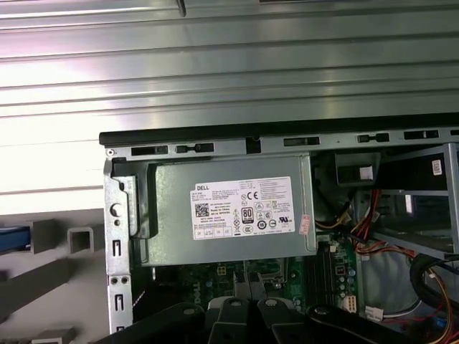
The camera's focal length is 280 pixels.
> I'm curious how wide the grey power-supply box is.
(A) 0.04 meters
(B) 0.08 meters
(B) 0.08 meters
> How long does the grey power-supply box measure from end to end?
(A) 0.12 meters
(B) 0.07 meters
(A) 0.12 meters
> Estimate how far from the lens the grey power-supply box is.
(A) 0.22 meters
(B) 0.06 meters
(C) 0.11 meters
(A) 0.22 meters
